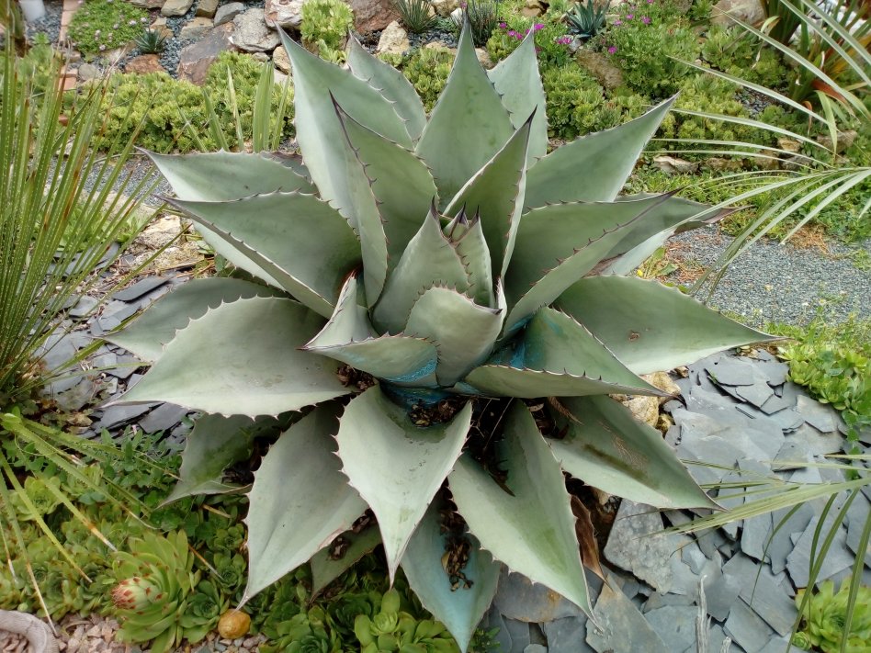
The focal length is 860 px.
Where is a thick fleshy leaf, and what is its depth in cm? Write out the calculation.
Location: (243, 362)
Edge pixels: (116, 402), (334, 362)
Apparent span = sqrt((334 - 116)**2 + (402 - 362)**2) = 222 px
Real span ~ 31.3 cm
Depth = focal length * real span / apparent span = 860 * 31.3 / 222 = 121.3 cm
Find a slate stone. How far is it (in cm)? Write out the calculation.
Location: (640, 545)
Edge pixels: (622, 501), (662, 591)
Apparent span = sqrt((662 - 622)**2 + (591 - 501)**2) = 98 px
Real span ~ 16.3 cm
Depth = focal length * real span / apparent span = 860 * 16.3 / 98 = 143.0 cm
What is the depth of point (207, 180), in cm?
131.0
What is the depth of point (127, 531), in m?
1.407
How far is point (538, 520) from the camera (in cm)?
116.1
